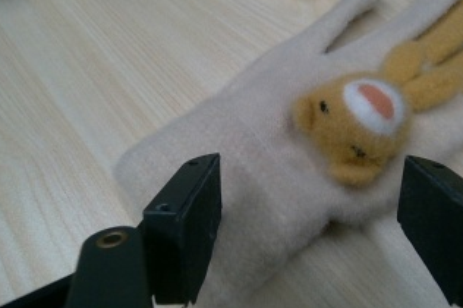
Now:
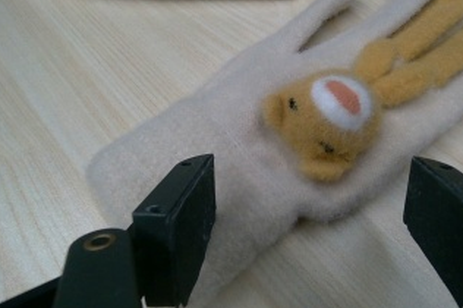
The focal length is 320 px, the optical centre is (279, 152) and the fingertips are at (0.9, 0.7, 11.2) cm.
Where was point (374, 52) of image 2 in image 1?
[402, 54]
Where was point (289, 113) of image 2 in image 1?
[320, 116]
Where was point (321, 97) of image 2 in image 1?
[355, 100]
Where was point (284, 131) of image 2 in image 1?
[315, 134]
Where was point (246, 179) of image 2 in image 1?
[277, 182]
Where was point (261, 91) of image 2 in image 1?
[289, 93]
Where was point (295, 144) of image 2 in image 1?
[325, 147]
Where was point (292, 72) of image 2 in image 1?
[320, 74]
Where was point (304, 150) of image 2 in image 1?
[334, 153]
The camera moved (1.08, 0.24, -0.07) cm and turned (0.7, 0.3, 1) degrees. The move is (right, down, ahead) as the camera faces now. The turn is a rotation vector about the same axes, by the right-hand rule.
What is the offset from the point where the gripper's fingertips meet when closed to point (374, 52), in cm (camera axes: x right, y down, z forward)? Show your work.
Match in image 1: (402, 54)
Lens distortion: small
Without the rotation = (402, 54) rotated by (-0.7, -0.3, -1) degrees = (398, 56)
Disparity in x = 398 - 374 = 24 px
Pixels from centre = 398 - 279 = 119 px
Depth = (focal length * move right - pixels from centre * move ahead) / disparity = (320 * 1.08 - 119 * (-0.07)) / 24 = (345.6 - (-8.33)) / 24 = 353.93 / 24 = 14.7 cm
Right of the camera = (x - centre x) * depth / focal length = (374 - 279) * 14.7 / 320 = 4.4 cm
Down from the camera = (y - centre y) * depth / focal length = (52 - 152) * 14.7 / 320 = -4.6 cm
Offset = (right, down, depth) - fingertips = (4.4, -4.6, 14.7) - (0.9, 0.7, 11.2) = (3.5, -5.3, 3.5) cm
Would closing now pinch that exact spot? no
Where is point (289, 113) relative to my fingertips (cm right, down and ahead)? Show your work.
Match in image 1: (320, 116)
Lens distortion: small
Without the rotation = (320, 116) rotated by (-0.7, -0.3, -1) degrees = (318, 119)
Disparity in x = 318 - 289 = 29 px
Pixels from centre = 318 - 279 = 39 px
Depth = (focal length * move right - pixels from centre * move ahead) / disparity = (320 * 1.08 - 39 * (-0.07)) / 29 = (345.6 - (-2.73)) / 29 = 348.33 / 29 = 12.0 cm
Right of the camera = (x - centre x) * depth / focal length = (289 - 279) * 12.0 / 320 = 0.4 cm
Down from the camera = (y - centre y) * depth / focal length = (113 - 152) * 12.0 / 320 = -1.5 cm
Offset = (right, down, depth) - fingertips = (0.4, -1.5, 12.0) - (0.9, 0.7, 11.2) = (-0.5, -2.2, 0.8) cm
Would closing now pinch that exact spot? maybe
